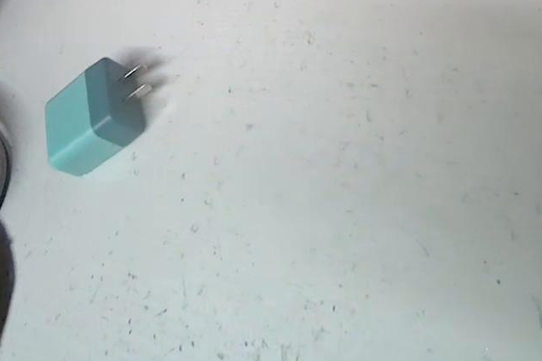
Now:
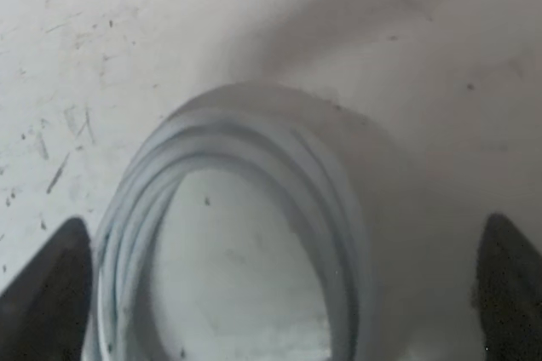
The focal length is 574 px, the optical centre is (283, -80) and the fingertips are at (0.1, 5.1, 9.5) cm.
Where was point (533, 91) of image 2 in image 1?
out of view
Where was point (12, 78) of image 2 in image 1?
[251, 297]
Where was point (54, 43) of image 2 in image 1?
[289, 294]
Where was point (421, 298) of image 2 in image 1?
out of view
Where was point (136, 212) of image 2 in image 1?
out of view
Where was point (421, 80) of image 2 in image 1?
out of view
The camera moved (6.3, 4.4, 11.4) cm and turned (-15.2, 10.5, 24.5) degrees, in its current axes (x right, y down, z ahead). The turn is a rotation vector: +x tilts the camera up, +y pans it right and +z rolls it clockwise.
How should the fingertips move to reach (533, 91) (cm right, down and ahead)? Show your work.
In image 1: out of view, so can't triangulate
Depth by eye ≈ 9.8 cm
Right of the camera ≈ 4.2 cm
Down from the camera ≈ 2.7 cm
Offset = (right, down, depth) - fingertips = (4.2, 2.7, 9.8) - (0.1, 5.1, 9.5) = (4.1, -2.4, 0.3) cm
Is that point where the fingertips would close? no
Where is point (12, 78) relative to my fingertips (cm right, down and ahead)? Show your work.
In image 1: (251, 297)
Lens distortion: small
With the camera's turn undone = (251, 297) rotated by (15.2, -10.5, -24.5) degrees = (269, 115)
Shift in x = 269 - 12 = 257 px
Pixels from centre = 269 - 283 = -14 px
Depth = (focal length · move right - pixels from centre · move ahead) / shift = (574 · 6.3 - (-14) · 11.4) / 257 = (3616.2 - (-159.6)) / 257 = 3775.8 / 257 = 14.7 cm
Right of the camera ≈ -7.0 cm
Down from the camera ≈ 3.8 cm
Offset = (right, down, depth) - fingertips = (-7.0, 3.8, 14.7) - (0.1, 5.1, 9.5) = (-7.1, -1.3, 5.2) cm
Is that point where the fingertips would close? no
